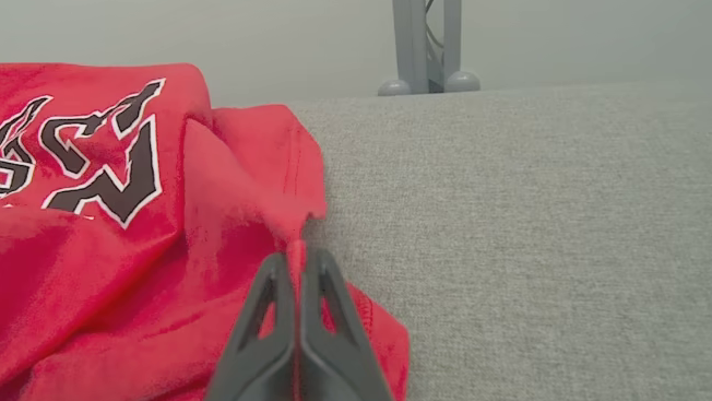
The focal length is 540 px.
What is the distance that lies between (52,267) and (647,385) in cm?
18.9

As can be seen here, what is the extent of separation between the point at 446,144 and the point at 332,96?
36.2cm

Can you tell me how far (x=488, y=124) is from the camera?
30.1 centimetres

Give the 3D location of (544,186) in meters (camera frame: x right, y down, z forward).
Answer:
(0.080, -0.006, 0.241)

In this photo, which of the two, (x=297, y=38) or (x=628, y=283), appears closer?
(x=628, y=283)

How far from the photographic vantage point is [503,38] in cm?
57.8

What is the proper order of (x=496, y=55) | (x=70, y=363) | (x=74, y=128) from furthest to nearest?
(x=496, y=55)
(x=74, y=128)
(x=70, y=363)

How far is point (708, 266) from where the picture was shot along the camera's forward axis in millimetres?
197

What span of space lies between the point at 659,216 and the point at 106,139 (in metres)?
0.23

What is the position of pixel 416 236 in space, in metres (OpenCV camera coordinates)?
(0.024, 0.014, 0.220)

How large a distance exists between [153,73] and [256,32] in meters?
0.34

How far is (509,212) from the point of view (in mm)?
229

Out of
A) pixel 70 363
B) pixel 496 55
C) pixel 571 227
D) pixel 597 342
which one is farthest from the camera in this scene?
pixel 496 55

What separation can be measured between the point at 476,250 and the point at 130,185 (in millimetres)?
141

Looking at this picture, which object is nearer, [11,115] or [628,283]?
[628,283]

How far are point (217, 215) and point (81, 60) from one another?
56.7cm

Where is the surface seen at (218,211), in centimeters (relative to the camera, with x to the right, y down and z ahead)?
(-4.5, 0.3, 17.2)

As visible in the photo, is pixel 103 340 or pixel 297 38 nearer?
pixel 103 340

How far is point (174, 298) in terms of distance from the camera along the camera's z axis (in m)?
0.18

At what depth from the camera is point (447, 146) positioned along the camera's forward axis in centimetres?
28.1

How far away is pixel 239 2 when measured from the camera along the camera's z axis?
22.58 inches

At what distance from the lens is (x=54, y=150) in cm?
24.7

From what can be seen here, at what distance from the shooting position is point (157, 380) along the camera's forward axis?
140mm
